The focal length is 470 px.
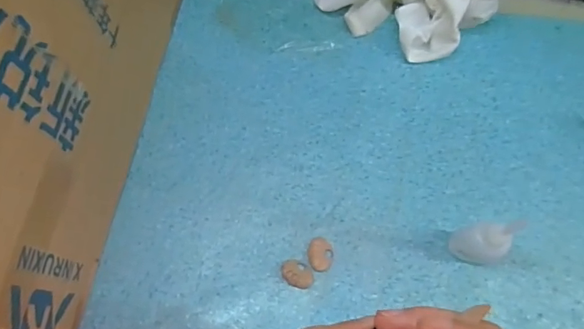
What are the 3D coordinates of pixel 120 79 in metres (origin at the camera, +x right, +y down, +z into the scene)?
(-0.124, -0.062, 0.342)

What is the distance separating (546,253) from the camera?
36.0 centimetres

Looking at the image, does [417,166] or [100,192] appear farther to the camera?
[417,166]

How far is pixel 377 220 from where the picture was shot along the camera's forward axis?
1.212 feet

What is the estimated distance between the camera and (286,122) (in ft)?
1.310

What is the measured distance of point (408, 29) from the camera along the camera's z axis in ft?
1.282

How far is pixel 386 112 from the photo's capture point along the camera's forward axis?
397mm

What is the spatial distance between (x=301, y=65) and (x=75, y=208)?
216 mm

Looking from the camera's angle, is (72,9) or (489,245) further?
(489,245)

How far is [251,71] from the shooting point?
1.361 feet

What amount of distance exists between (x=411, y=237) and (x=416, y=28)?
172mm

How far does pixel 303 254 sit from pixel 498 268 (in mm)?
147

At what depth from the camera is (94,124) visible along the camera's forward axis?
0.311m

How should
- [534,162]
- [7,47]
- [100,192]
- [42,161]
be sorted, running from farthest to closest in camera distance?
1. [534,162]
2. [100,192]
3. [42,161]
4. [7,47]

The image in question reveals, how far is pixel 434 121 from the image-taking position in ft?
1.294

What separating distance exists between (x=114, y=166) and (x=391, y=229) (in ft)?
0.718

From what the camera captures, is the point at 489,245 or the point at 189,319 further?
the point at 189,319

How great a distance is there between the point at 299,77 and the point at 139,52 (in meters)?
0.133

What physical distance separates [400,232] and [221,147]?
0.159m

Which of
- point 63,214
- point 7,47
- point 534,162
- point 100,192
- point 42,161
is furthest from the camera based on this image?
point 534,162

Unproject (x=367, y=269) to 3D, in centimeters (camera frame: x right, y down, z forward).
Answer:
(5.7, 8.0, 35.9)

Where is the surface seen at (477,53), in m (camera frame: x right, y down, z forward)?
(0.162, -0.097, 0.413)

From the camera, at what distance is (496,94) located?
40.1cm
